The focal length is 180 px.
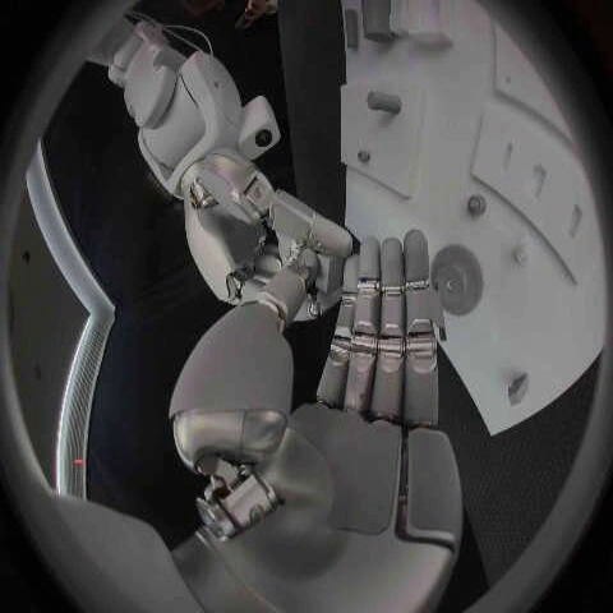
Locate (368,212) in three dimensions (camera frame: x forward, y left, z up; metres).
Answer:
(0.263, -0.097, 0.125)

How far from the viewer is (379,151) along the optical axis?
6.83 inches

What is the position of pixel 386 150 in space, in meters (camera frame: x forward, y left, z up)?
(0.164, -0.092, 0.151)

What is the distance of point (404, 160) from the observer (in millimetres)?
149

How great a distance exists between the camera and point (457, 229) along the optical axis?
12.7cm

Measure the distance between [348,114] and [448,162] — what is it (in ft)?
0.528

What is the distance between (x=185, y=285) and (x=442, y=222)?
1.548 meters

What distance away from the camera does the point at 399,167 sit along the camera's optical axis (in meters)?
0.160

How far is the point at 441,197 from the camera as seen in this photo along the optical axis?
0.434ft

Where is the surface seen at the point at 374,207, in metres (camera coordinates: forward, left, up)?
(0.242, -0.101, 0.124)

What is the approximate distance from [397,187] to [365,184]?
7.6 centimetres

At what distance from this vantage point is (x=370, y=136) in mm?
174

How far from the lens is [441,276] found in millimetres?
150

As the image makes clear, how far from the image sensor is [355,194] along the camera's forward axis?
0.278 m

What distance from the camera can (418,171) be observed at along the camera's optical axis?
146 mm
